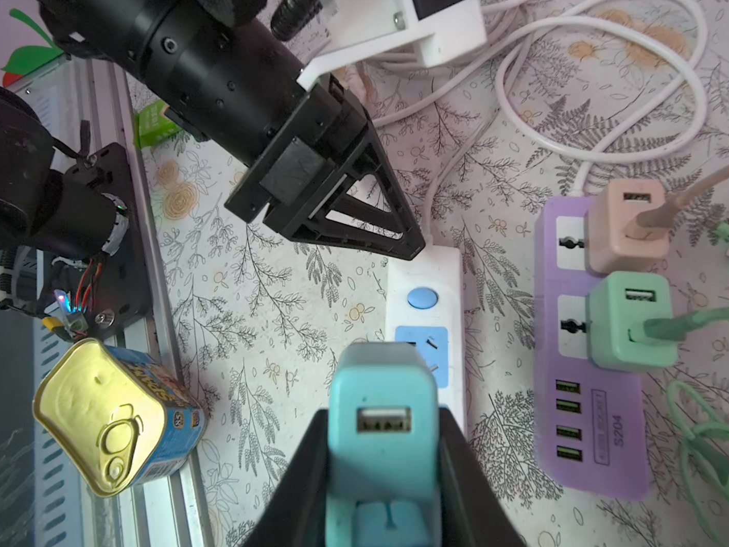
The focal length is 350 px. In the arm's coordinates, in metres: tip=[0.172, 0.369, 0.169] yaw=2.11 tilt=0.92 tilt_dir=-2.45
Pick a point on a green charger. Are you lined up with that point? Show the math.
Green charger: at (630, 318)
Going straight down, the gripper lands at: (379, 431)
Offset right in the picture ~ 0.103 m
Offset up in the picture ~ 0.040 m
Picture right, in the arm's axes = (cos(yaw), sin(yaw)) = (cos(2.11), sin(2.11)) = (-0.513, 0.858)
Picture up, in the arm's axes = (-sin(yaw), cos(yaw)) = (-0.858, -0.513)
Move = offset right * picture right + offset up * picture up = 0.103 * (-0.513, 0.858) + 0.040 * (-0.858, -0.513) = (-0.087, 0.068) m
Target = tip + move = (0.172, 0.369) + (-0.087, 0.068) = (0.085, 0.437) m
Distance to move = sqrt((-0.087)**2 + 0.068**2) = 0.110 m
Lined up (within 0.02 m)? 0.110 >= 0.02, so no
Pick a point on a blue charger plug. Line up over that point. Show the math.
Blue charger plug: at (380, 392)
Going straight down, the gripper lands at: (379, 431)
Offset right in the picture ~ 0.004 m
Offset up in the picture ~ 0.008 m
Picture right, in the arm's axes = (cos(yaw), sin(yaw)) = (cos(2.11), sin(2.11)) = (-0.513, 0.858)
Picture up, in the arm's axes = (-sin(yaw), cos(yaw)) = (-0.858, -0.513)
Move = offset right * picture right + offset up * picture up = 0.004 * (-0.513, 0.858) + 0.008 * (-0.858, -0.513) = (-0.009, -0.001) m
Target = tip + move = (0.172, 0.369) + (-0.009, -0.001) = (0.163, 0.368) m
Distance to move = sqrt((-0.009)**2 + (-0.001)**2) = 0.009 m
Lined up already (within 0.02 m)? 0.009 < 0.02, so yes
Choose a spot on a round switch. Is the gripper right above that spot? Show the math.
Round switch: at (422, 298)
Going straight down, the gripper lands at: (379, 431)
Offset right in the picture ~ 0.005 m
Offset up in the picture ~ 0.066 m
Picture right, in the arm's axes = (cos(yaw), sin(yaw)) = (cos(2.11), sin(2.11)) = (-0.513, 0.858)
Picture up, in the arm's axes = (-sin(yaw), cos(yaw)) = (-0.858, -0.513)
Move = offset right * picture right + offset up * picture up = 0.005 * (-0.513, 0.858) + 0.066 * (-0.858, -0.513) = (-0.059, -0.030) m
Target = tip + move = (0.172, 0.369) + (-0.059, -0.030) = (0.113, 0.339) m
Distance to move = sqrt((-0.059)**2 + (-0.030)**2) = 0.066 m
Lined up (within 0.02 m)? 0.066 >= 0.02, so no
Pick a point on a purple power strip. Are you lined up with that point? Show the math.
Purple power strip: at (591, 414)
Going straight down, the gripper lands at: (379, 431)
Offset right in the picture ~ 0.093 m
Offset up in the picture ~ 0.001 m
Picture right, in the arm's axes = (cos(yaw), sin(yaw)) = (cos(2.11), sin(2.11)) = (-0.513, 0.858)
Picture up, in the arm's axes = (-sin(yaw), cos(yaw)) = (-0.858, -0.513)
Move = offset right * picture right + offset up * picture up = 0.093 * (-0.513, 0.858) + 0.001 * (-0.858, -0.513) = (-0.049, 0.079) m
Target = tip + move = (0.172, 0.369) + (-0.049, 0.079) = (0.123, 0.448) m
Distance to move = sqrt((-0.049)**2 + 0.079**2) = 0.093 m
Lined up (within 0.02 m)? 0.093 >= 0.02, so no
